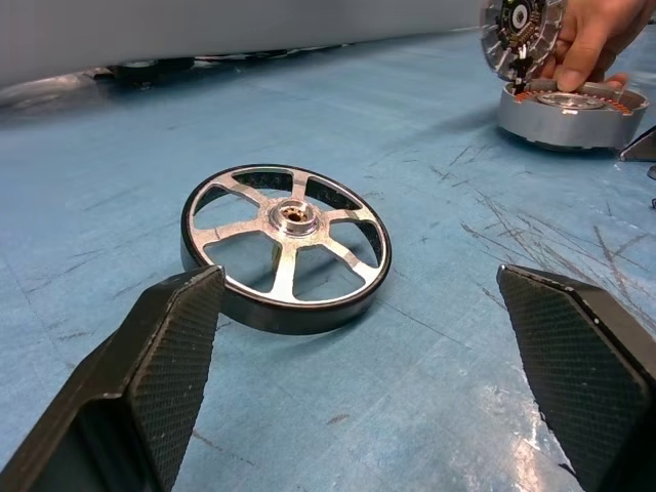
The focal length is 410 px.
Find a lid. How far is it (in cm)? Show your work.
Pixel: (516, 26)
Edges: (481, 40), (556, 40)
Span in the image = 556 − 481 = 75 px
True span ≈ 5.0 cm
Distance = focal length × true span / span in the image = 410 × 5.0 / 75 = 27.3 cm
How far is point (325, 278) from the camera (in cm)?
17.8
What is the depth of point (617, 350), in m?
0.065
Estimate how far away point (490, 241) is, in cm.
20.0
